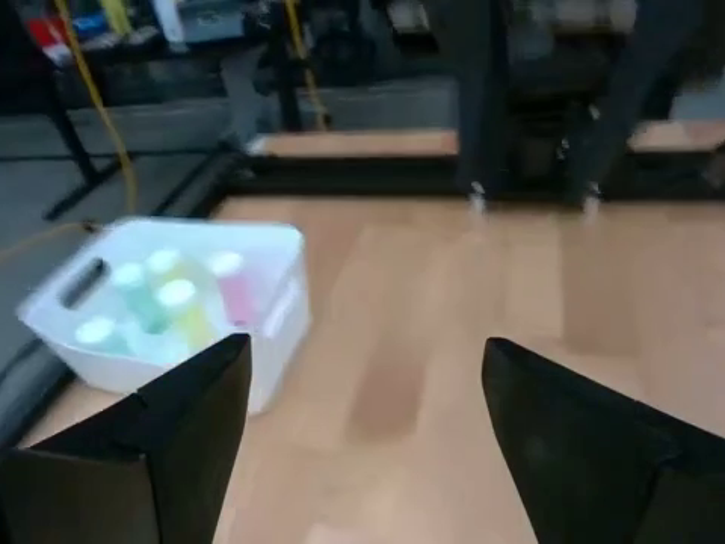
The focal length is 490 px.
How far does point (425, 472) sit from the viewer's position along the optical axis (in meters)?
0.309

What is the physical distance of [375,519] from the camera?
29.0 centimetres

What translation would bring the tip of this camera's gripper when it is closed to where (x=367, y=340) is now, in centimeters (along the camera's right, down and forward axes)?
(0.2, 3.6, 29.2)

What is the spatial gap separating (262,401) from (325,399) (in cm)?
4.8

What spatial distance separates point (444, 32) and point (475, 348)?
0.781ft

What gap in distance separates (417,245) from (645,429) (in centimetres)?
43.1

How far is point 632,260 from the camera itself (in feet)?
1.429

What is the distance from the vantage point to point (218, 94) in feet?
11.971

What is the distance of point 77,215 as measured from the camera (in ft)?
8.536

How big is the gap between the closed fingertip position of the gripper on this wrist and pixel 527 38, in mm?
188

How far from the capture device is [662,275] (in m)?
0.417

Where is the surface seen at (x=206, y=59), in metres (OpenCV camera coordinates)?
(-0.592, -0.801, 1.804)

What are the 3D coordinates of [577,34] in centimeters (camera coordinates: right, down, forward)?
(9.3, -10.4, 22.0)

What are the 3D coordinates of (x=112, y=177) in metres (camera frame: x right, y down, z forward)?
(-1.574, -0.594, 2.954)

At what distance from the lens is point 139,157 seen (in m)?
3.136

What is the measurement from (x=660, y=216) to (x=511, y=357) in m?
0.462

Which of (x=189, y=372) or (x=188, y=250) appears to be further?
(x=188, y=250)

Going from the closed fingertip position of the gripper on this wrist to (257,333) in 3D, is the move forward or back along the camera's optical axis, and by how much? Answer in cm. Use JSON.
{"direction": "forward", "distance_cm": 20.8}

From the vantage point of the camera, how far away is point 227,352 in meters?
0.094

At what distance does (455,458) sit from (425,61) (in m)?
0.236

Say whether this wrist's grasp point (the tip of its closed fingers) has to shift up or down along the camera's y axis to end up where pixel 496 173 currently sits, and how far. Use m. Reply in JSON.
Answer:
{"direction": "up", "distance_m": 0.064}

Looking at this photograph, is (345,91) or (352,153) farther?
(345,91)

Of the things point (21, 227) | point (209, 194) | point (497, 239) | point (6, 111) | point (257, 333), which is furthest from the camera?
point (6, 111)

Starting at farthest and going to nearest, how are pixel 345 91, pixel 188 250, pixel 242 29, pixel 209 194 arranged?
pixel 345 91, pixel 242 29, pixel 209 194, pixel 188 250

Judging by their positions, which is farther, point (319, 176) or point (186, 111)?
point (186, 111)

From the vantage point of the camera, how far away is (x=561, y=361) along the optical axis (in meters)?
0.363

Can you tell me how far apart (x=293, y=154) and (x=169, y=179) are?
7.881ft
